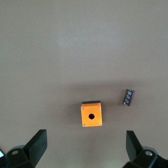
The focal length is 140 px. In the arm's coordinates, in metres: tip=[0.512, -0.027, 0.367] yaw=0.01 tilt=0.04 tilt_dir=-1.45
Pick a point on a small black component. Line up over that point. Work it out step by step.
Small black component: pixel (129, 97)
Where the gripper would land: (92, 84)
Error right in the picture: about 0.140 m
Error up in the picture: about -0.046 m
Picture right, in the arm's axes = (cos(yaw), sin(yaw)) = (cos(0.01), sin(0.01)) = (1.000, 0.010)
Picture up, in the arm's axes = (-sin(yaw), cos(yaw)) = (-0.010, 1.000)
Move = error right * picture right + error up * picture up = 0.140 * (1.000, 0.010) + (-0.046) * (-0.010, 1.000) = (0.140, -0.045) m
New position = tip + move = (0.512, -0.027) + (0.140, -0.045) = (0.652, -0.072) m
Distance to move = sqrt(0.140^2 + (-0.045)^2) = 0.147 m
Lined up before the move (within 0.02 m)? 0.147 >= 0.02, so no
